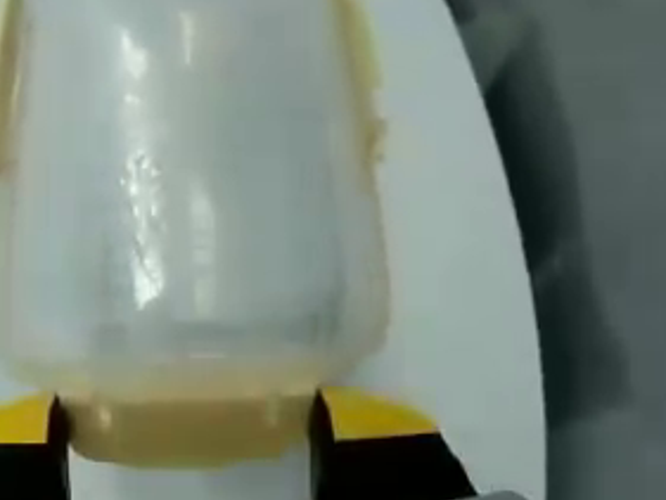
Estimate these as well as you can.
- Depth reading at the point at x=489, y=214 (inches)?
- 10.2 inches
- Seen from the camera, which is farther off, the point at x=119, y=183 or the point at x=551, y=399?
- the point at x=551, y=399
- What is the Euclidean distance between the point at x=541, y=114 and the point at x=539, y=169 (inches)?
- 1.2 inches
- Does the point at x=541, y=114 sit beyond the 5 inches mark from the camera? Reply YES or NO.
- YES
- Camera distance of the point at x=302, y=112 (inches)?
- 7.2 inches
